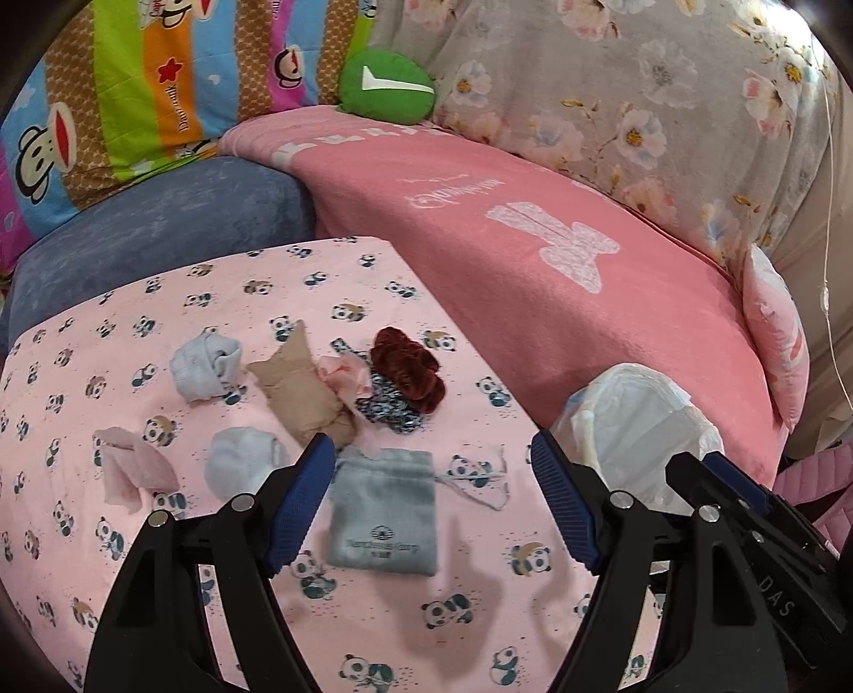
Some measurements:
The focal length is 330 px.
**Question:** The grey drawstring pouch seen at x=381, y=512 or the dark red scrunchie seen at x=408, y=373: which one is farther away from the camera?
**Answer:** the dark red scrunchie

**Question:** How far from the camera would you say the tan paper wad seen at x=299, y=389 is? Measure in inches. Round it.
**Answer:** 9 in

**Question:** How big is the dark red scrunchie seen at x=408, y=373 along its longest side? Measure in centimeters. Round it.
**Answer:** 8 cm

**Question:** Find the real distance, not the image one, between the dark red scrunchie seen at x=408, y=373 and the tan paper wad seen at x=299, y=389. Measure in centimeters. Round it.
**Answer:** 9 cm

